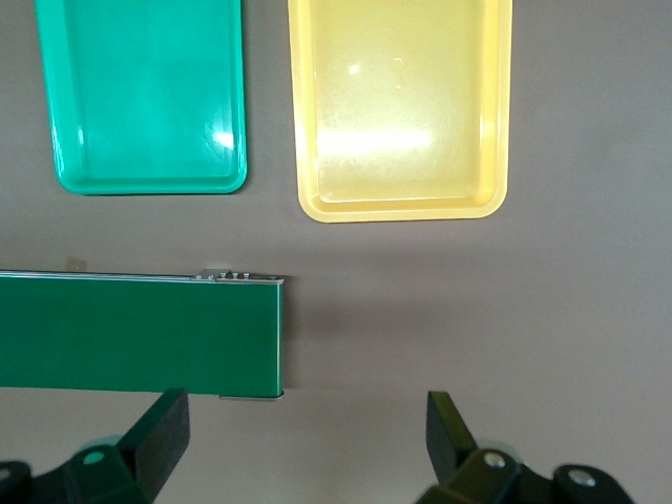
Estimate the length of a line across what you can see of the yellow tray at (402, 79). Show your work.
Actual size: about 26.4 cm
Edges: (294, 111), (507, 111)
Apparent size = 507 - 294 = 213 px
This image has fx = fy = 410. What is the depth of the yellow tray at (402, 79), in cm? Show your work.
Depth = focal length * actual size / apparent size = 410 * 26.4 / 213 = 50.8 cm
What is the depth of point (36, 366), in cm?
52.2
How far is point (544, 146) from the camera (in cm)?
52.5
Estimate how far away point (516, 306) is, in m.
0.561
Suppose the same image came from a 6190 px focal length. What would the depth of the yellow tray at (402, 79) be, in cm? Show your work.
Depth = focal length * actual size / apparent size = 6190 * 26.4 / 213 = 767.2 cm
